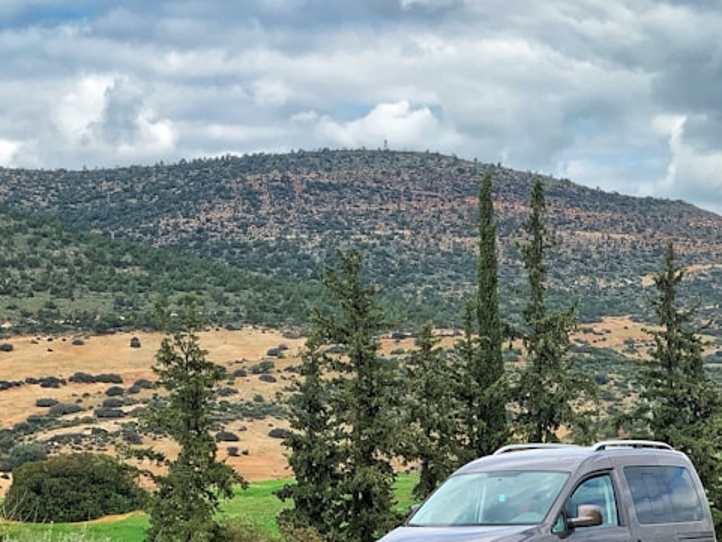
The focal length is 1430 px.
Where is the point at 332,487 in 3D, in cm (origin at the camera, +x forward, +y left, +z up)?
(3876, 78, -573)

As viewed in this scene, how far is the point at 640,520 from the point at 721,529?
103ft

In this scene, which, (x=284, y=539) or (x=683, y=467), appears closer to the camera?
(x=683, y=467)

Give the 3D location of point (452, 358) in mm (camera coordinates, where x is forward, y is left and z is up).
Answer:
(47604, -2983, -2833)

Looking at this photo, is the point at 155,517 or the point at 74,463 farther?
the point at 74,463

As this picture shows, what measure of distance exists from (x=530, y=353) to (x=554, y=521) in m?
33.8

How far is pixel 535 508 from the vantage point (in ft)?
52.6

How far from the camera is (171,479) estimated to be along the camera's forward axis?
3480 centimetres

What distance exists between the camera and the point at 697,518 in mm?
17861

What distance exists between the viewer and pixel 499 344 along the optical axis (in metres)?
51.2

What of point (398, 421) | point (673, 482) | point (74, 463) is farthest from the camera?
point (74, 463)

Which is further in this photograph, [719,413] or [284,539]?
[719,413]

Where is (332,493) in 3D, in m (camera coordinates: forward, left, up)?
(38.71, 0.78, -5.88)

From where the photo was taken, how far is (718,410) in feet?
163

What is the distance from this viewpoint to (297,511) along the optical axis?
127 ft

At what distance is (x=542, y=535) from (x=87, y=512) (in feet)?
140

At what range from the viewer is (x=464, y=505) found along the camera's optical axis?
16.6 m

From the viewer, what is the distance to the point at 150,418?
35.9 metres

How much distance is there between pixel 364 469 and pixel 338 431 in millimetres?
1711

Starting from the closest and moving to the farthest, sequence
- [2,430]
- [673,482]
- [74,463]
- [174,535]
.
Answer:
1. [673,482]
2. [174,535]
3. [74,463]
4. [2,430]

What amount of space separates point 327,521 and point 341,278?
731 cm

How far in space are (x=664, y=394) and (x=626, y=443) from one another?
33155 millimetres

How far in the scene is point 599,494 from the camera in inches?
653
